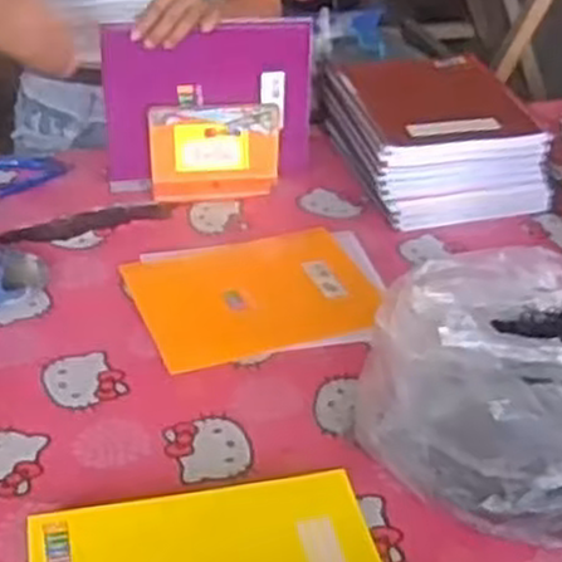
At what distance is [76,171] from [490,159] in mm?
539

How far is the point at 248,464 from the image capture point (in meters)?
0.855

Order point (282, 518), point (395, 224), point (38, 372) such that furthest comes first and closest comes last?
point (395, 224) → point (38, 372) → point (282, 518)

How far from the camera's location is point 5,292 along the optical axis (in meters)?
1.039

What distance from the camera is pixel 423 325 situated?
0.771 m

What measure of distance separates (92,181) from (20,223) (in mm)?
124

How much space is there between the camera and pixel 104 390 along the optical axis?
929 mm

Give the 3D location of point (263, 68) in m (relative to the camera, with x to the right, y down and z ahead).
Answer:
(-0.022, -0.265, 1.225)

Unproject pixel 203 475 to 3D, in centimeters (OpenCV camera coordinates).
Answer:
(-6.8, 16.9, 84.3)

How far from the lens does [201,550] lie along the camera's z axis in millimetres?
734

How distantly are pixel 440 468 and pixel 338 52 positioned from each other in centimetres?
207.2

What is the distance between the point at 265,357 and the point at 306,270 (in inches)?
5.99

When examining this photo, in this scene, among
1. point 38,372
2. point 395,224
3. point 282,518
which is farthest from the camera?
point 395,224

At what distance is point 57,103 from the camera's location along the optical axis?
141.3 centimetres

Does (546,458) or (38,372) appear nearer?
(546,458)

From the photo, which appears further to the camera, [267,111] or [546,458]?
[267,111]

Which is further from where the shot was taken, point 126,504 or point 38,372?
point 38,372

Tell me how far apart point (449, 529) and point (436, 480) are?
0.046 metres

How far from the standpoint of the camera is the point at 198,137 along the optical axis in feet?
4.048

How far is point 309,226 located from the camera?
1.191 meters

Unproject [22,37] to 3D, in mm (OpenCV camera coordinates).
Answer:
(-292, -274, 1099)

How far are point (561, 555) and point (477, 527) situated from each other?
7.0 centimetres

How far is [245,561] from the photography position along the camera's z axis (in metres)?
0.726
